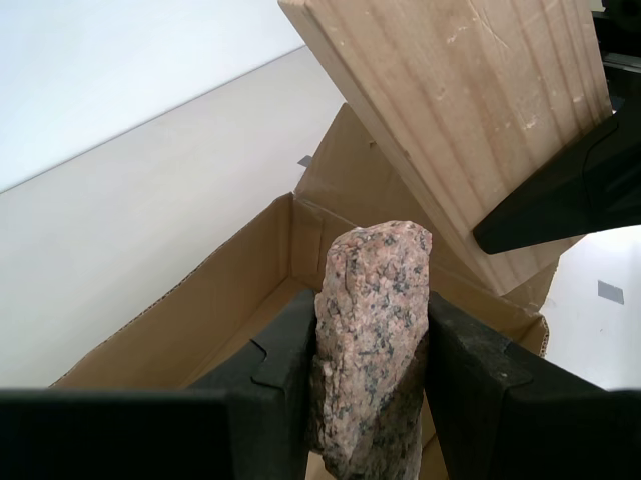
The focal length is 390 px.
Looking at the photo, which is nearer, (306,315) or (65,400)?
(65,400)

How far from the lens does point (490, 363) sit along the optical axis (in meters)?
0.065

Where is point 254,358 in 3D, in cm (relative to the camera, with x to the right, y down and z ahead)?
(-1.3, 2.0, 6.7)

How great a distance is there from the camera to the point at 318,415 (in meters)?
0.079

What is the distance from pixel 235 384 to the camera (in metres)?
0.059

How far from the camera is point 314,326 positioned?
0.276 feet

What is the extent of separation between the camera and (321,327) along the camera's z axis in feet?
0.274

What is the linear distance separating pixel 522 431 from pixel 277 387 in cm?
3.5

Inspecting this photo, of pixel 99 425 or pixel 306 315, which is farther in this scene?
pixel 306 315

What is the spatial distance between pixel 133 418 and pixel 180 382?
261mm

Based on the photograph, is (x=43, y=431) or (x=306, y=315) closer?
(x=43, y=431)

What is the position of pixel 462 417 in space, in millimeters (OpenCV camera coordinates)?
(25, 32, 73)

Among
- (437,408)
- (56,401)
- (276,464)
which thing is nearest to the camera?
(56,401)

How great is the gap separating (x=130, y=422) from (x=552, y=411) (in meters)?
0.047

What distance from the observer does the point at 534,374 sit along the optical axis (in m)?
0.062

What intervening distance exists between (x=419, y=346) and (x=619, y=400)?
0.049 m

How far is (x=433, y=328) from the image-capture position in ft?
0.282

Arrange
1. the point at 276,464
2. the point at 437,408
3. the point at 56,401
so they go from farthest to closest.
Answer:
the point at 437,408 → the point at 276,464 → the point at 56,401

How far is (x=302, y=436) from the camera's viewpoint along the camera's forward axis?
0.251ft

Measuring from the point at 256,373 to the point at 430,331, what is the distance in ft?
0.140

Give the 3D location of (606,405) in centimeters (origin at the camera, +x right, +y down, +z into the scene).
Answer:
(2.8, 1.6, 3.9)

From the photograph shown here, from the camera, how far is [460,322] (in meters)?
0.083
